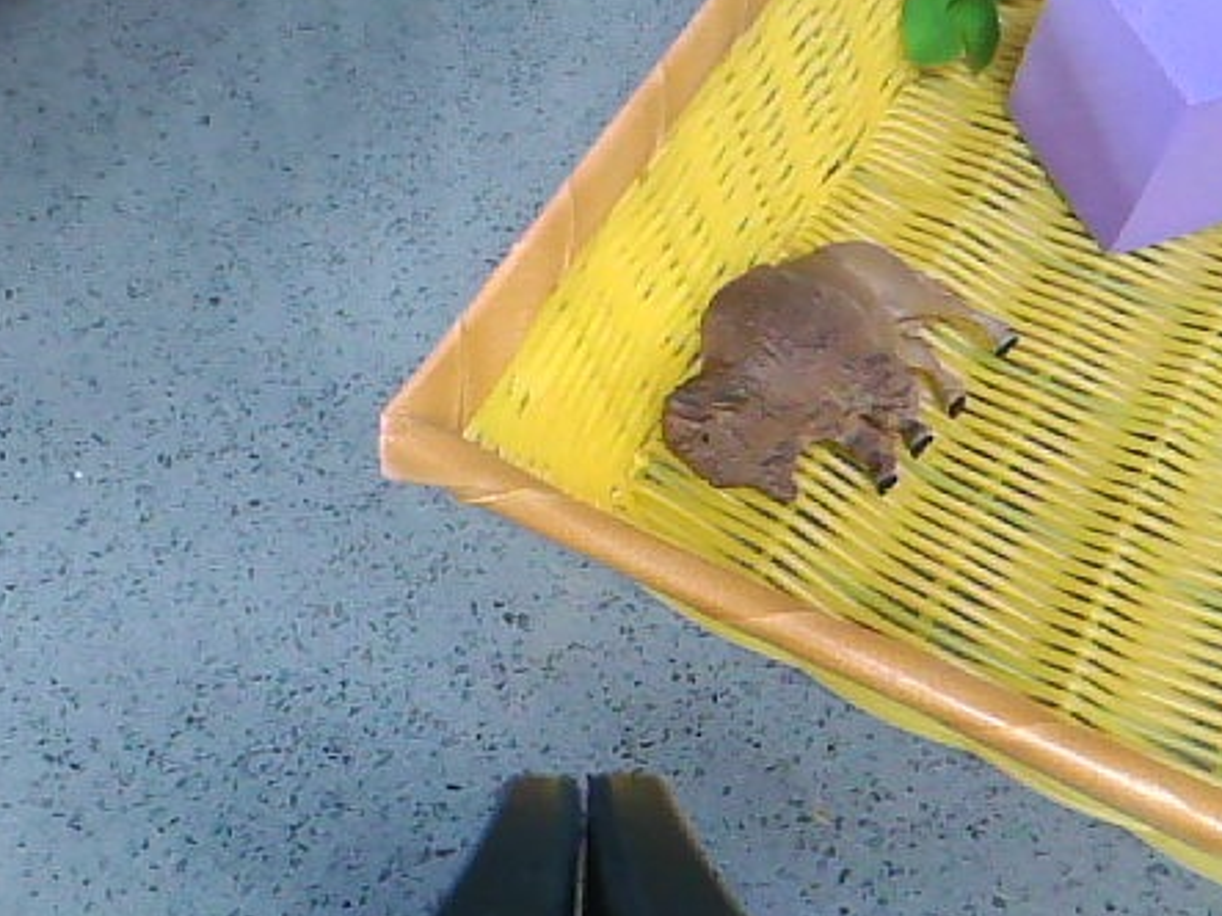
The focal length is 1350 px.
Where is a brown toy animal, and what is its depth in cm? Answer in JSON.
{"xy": [815, 340], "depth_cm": 31.4}
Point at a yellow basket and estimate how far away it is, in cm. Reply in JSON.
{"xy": [1146, 586], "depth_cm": 31.5}
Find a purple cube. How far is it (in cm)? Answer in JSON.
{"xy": [1206, 51], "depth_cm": 33.1}
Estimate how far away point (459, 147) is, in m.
0.392
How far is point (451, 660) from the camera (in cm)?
31.2
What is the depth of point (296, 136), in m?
0.393
